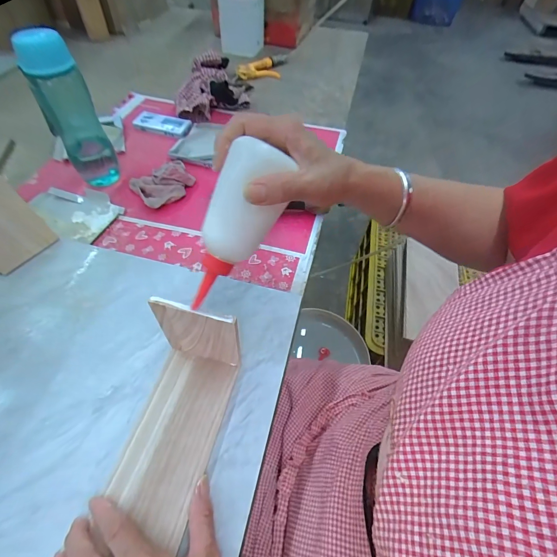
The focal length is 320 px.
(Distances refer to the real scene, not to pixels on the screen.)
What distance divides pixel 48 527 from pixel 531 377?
15.72 inches

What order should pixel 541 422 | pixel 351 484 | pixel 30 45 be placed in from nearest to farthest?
pixel 541 422 < pixel 351 484 < pixel 30 45

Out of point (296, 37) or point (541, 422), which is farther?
point (296, 37)

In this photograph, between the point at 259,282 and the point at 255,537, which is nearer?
the point at 255,537

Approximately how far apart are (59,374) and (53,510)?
13.8 cm

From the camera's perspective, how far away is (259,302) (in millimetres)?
444

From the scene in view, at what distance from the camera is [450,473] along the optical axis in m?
0.164

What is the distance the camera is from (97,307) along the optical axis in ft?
1.394

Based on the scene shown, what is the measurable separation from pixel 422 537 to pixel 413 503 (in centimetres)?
1.5

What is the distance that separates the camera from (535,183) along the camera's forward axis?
279 millimetres

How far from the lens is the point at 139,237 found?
530mm

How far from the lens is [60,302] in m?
0.426

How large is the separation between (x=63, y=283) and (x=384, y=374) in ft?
1.576

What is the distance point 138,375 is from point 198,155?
47.1cm

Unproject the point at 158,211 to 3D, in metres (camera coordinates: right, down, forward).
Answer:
(-0.214, -0.120, 0.559)

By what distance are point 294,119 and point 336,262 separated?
43.95 inches

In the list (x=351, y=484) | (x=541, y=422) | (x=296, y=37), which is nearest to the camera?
(x=541, y=422)

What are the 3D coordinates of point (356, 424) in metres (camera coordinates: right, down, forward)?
(0.092, 0.173, 0.379)

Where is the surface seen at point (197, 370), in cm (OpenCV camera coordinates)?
(-9.7, 10.9, 37.6)

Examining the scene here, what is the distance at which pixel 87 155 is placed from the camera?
23.52 inches

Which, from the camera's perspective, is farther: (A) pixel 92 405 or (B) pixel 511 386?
(A) pixel 92 405

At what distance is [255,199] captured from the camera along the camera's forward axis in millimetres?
251

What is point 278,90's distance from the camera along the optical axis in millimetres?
874
